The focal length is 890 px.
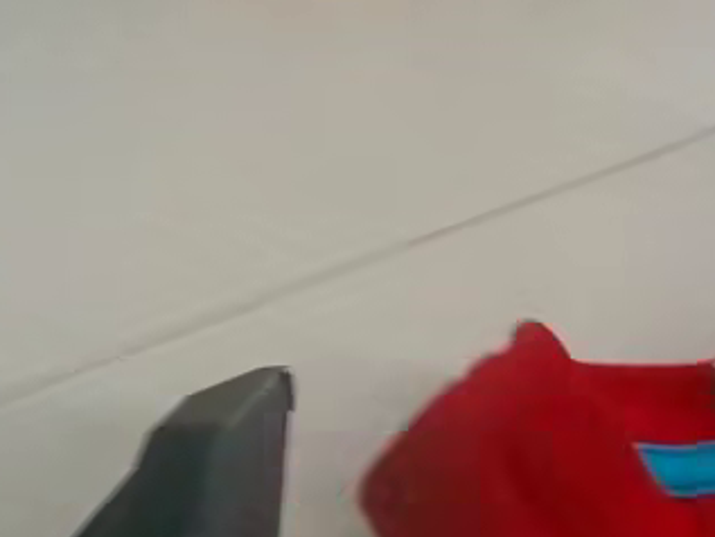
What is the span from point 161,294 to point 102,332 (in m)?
0.018

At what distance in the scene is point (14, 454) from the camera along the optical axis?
166 millimetres

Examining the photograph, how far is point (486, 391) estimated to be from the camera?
0.141m

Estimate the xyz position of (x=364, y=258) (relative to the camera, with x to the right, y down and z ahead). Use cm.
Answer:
(0.2, -0.2, 23.0)

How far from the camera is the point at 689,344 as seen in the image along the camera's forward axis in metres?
0.222

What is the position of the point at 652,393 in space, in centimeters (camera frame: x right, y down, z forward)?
(5.7, 2.4, 16.7)

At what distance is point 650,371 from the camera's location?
0.584ft

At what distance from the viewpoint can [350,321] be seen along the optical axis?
0.210 m

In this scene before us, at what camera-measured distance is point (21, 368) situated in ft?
0.598

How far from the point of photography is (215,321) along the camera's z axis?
203 millimetres

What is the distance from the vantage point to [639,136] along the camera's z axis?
31.0 centimetres

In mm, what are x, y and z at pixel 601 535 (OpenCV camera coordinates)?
(37, 41, 132)

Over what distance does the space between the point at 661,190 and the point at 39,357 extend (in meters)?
0.194

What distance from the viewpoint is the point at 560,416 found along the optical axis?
0.455ft

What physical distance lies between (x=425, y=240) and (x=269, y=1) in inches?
6.05
